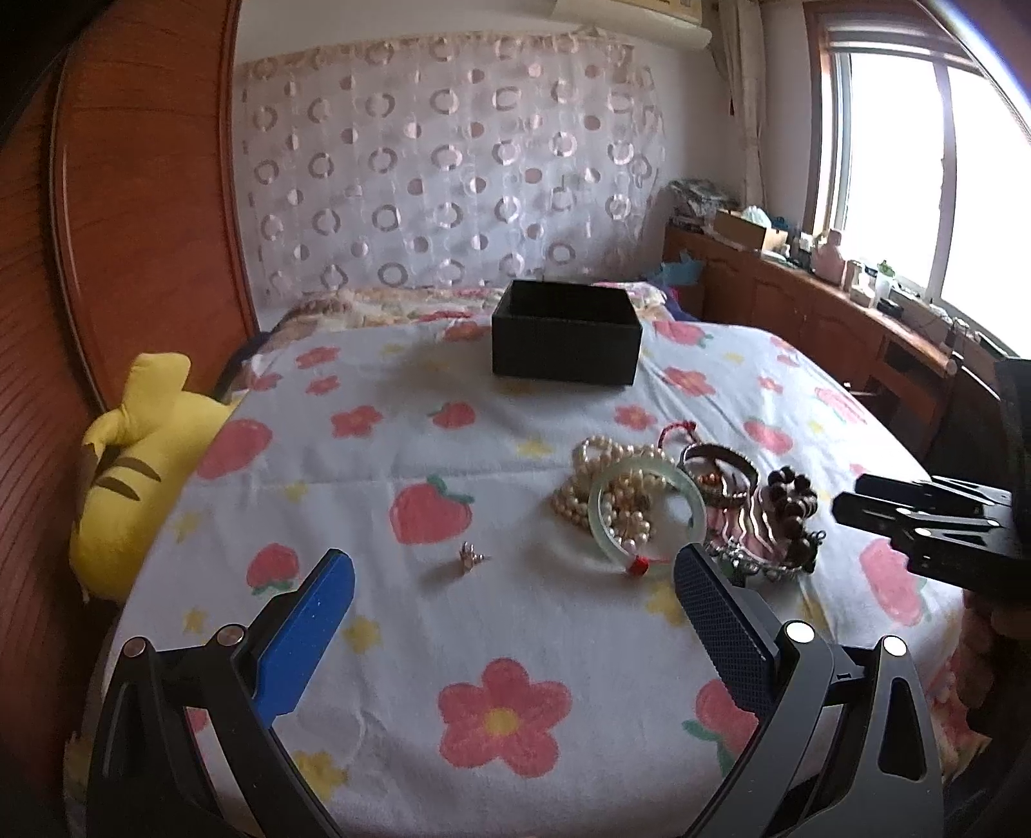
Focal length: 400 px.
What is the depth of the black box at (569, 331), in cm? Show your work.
Real size ≈ 12.4 cm
Endpoints: (492, 325), (640, 338)
Apparent size = √((640 − 492)² + (338 − 325)²) = 149 px
Distance = focal length × real size / apparent size = 400 × 12.4 / 149 = 33.3 cm
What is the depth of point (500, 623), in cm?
17.0
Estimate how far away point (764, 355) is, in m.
0.427
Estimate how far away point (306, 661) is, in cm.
7.4
